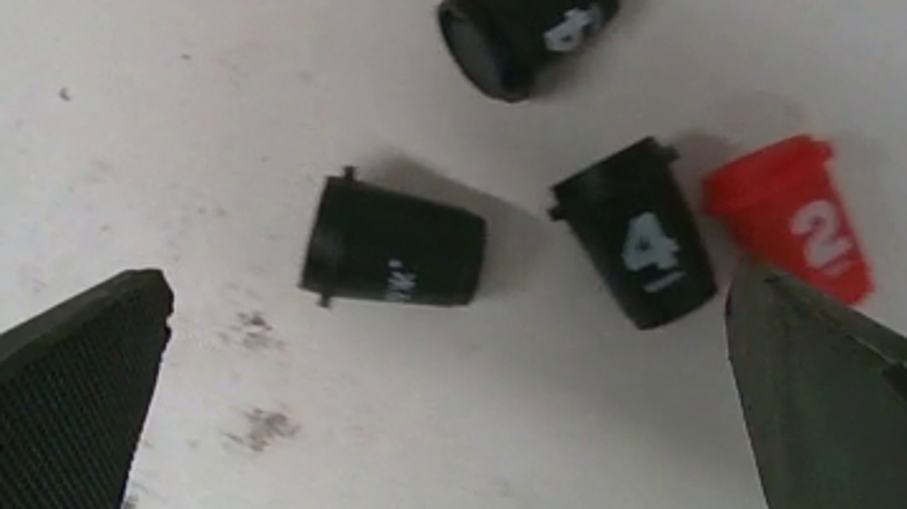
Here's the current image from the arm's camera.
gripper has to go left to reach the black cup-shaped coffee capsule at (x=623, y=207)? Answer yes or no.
No

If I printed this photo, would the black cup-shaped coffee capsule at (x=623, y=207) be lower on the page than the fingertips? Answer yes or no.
No

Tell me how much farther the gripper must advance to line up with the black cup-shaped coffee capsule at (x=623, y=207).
6.7 centimetres

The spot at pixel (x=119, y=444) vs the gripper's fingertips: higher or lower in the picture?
Lower

